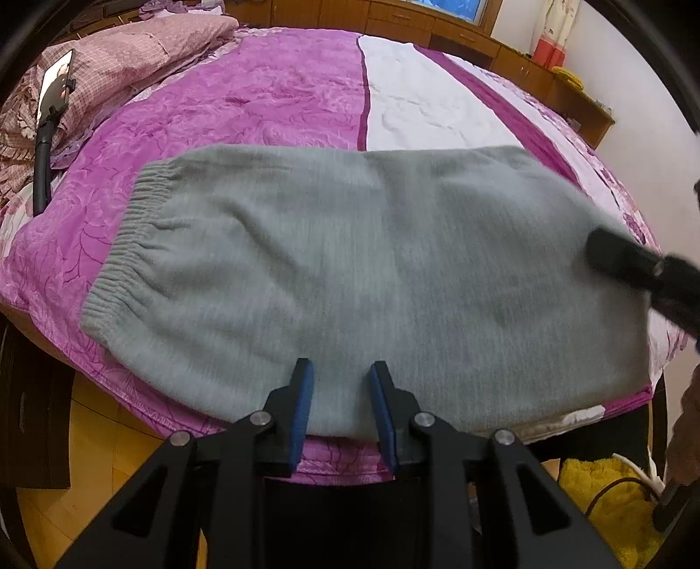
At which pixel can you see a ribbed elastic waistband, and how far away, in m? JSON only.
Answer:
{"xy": [131, 251], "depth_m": 0.112}

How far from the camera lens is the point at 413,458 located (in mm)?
62

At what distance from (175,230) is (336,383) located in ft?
0.39

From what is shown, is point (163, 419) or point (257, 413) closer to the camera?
point (257, 413)

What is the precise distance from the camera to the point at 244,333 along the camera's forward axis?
0.384 feet

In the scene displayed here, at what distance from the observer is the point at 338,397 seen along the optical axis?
0.367 feet

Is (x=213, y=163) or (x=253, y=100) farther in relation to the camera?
(x=253, y=100)

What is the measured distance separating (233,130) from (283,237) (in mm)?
178

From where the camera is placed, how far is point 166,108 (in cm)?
25.2

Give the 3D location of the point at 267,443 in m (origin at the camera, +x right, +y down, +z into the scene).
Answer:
(-0.021, 0.042, 0.068)

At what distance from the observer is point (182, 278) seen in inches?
4.60

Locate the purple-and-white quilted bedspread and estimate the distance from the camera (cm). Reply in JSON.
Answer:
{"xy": [263, 101], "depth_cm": 27.3}

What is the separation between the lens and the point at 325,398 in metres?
0.11

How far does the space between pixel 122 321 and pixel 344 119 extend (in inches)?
11.52

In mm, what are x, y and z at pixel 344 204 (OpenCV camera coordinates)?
(4, -55, 150)

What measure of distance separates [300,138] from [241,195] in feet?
0.39

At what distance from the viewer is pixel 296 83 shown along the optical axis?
323 mm

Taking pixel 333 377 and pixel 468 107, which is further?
pixel 468 107

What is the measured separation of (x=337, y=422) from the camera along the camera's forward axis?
4.27 inches
